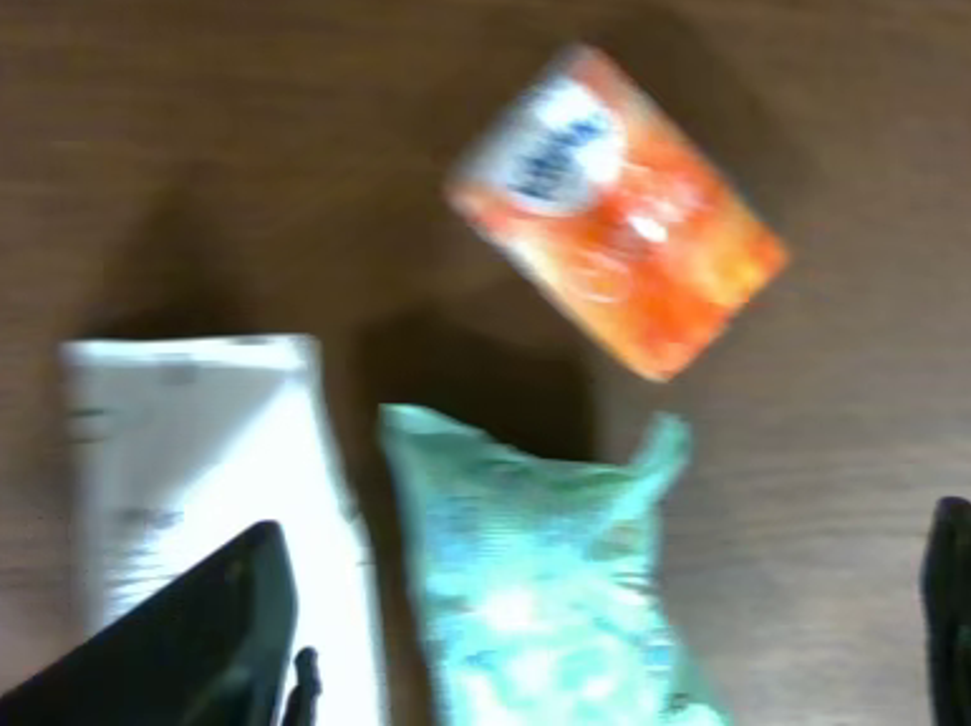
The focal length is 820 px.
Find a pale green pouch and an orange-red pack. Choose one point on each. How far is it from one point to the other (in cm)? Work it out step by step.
Pale green pouch: at (551, 641), depth: about 20.9 cm
Orange-red pack: at (583, 185), depth: about 20.5 cm
Difference across the image: about 11.6 cm
Depth difference = 20.9 - 20.5 = 0.4 cm
Straight-line distance = sqrt(difference across the image^2 + depth difference^2) = sqrt(11.6^2 + 0.4^2) = 11.6 cm
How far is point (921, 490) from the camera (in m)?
0.268
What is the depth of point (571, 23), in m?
0.225
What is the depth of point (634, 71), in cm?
23.0
